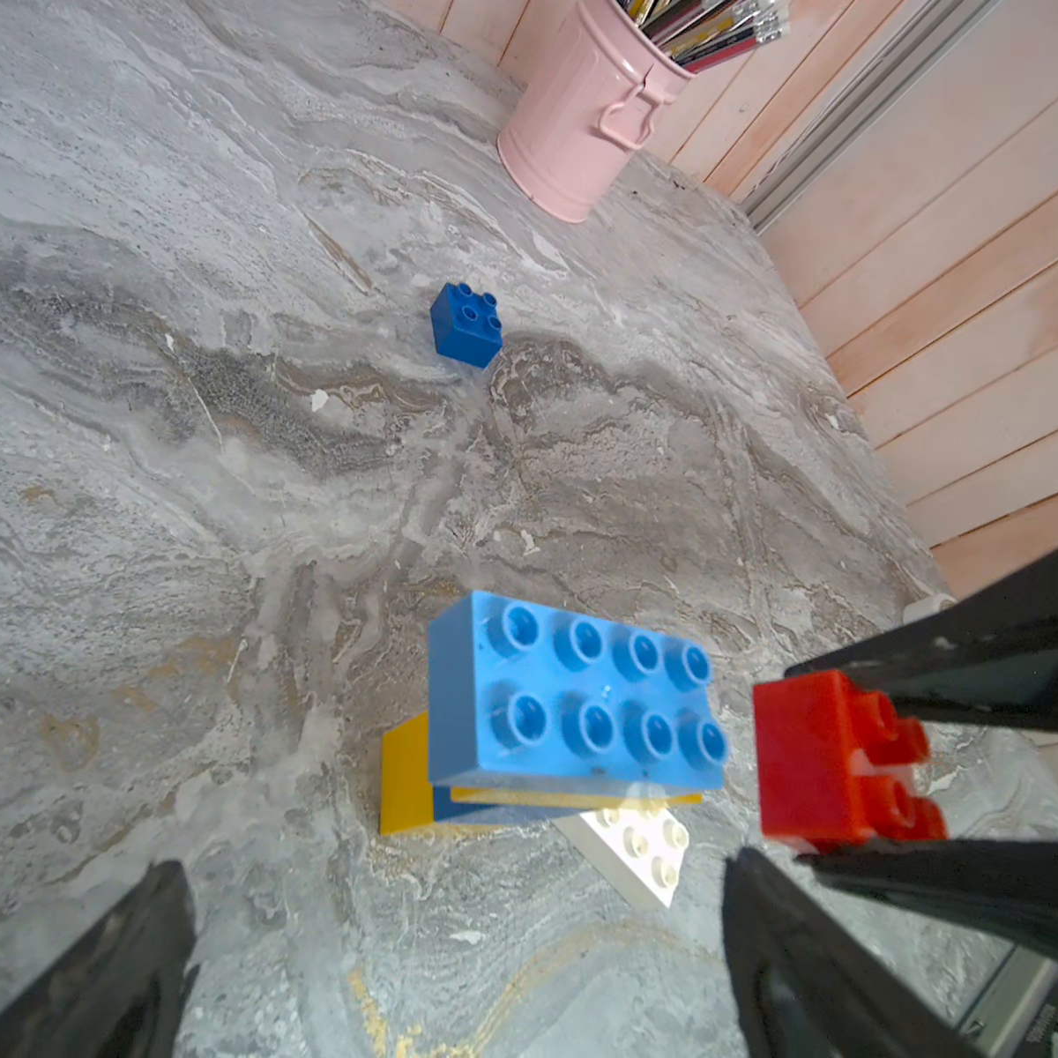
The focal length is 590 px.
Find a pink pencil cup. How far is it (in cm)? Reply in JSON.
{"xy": [607, 82], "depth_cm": 37.5}
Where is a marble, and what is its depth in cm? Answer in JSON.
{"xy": [78, 482], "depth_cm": 19.6}
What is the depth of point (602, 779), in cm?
11.0
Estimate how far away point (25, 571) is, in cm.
17.7
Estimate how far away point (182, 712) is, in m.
0.18
